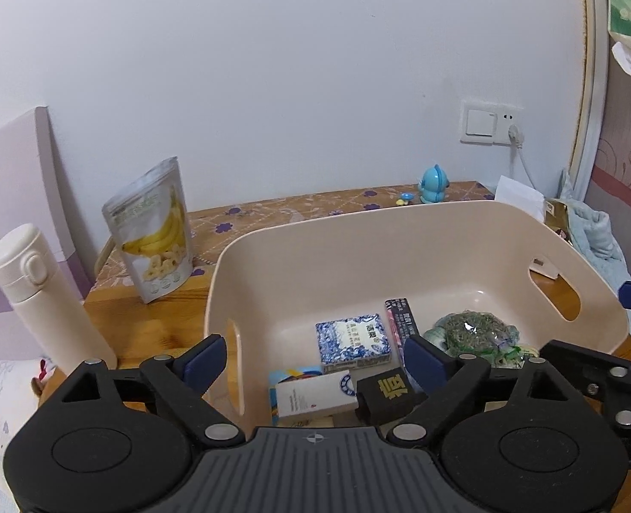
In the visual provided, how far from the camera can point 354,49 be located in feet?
1.481

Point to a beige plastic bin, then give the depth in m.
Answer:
(402, 226), 0.291 m

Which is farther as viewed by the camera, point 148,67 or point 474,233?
point 148,67

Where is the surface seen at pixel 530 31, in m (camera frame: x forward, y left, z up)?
(0.430, -0.455, 0.481)

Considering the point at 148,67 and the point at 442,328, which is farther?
the point at 148,67

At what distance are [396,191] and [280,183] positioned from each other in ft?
0.719

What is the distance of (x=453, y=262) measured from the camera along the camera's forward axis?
1.056 feet

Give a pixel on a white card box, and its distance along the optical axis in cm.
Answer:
(312, 393), 22.9 cm

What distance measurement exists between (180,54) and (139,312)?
0.406 meters

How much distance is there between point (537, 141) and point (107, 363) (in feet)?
2.963

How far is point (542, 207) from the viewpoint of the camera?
0.380 meters

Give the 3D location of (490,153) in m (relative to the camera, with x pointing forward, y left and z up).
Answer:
(0.595, -0.382, 0.225)

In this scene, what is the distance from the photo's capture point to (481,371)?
3.34 inches

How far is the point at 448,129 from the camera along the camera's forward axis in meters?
0.555

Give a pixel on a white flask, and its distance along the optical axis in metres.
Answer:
(46, 299), 0.198 metres

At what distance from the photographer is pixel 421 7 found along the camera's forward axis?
0.409 metres

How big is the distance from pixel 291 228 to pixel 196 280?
20.4 cm

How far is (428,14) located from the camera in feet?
1.369

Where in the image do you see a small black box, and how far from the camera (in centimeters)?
(384, 393), 22.6 centimeters

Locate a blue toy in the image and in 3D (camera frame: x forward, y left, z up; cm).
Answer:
(434, 183), at (50.5, -20.2, 12.4)

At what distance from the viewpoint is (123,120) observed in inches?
17.75

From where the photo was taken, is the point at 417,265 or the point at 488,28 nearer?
the point at 417,265

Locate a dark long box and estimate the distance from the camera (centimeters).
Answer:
(402, 320), 29.7 centimeters
